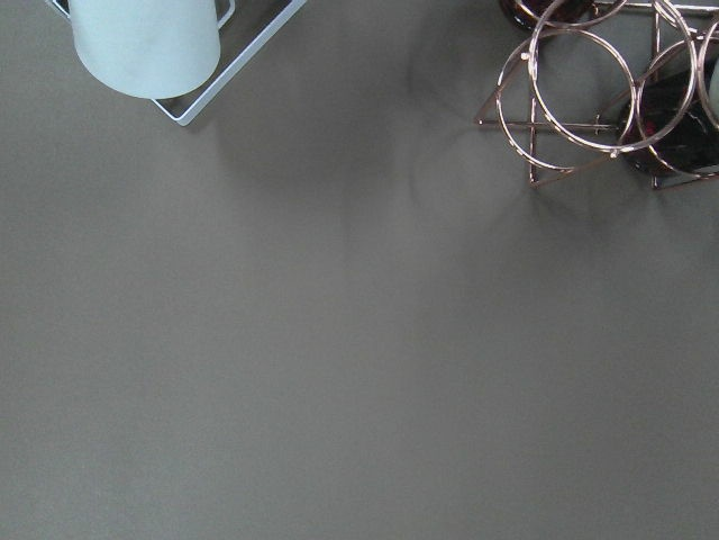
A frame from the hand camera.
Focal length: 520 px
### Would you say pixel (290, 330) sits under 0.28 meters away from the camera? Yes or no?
No

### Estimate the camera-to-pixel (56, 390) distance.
Roughly 0.375 meters

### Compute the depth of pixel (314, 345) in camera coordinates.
Roughly 0.379 meters

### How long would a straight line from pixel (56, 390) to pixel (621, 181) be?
Roughly 0.437 meters

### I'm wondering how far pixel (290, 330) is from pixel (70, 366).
Roughly 0.160 meters

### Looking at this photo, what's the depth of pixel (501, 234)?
Roughly 0.381 meters

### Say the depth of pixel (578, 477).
Roughly 0.386 meters

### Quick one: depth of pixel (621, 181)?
Roughly 0.383 meters

